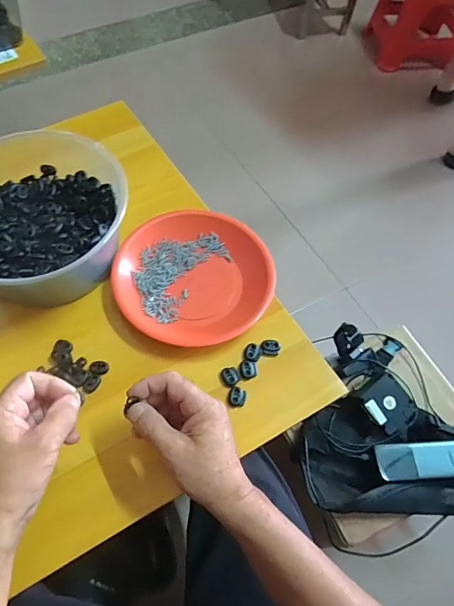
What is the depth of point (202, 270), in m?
0.494
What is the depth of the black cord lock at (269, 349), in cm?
47.5
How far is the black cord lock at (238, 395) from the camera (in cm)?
44.9
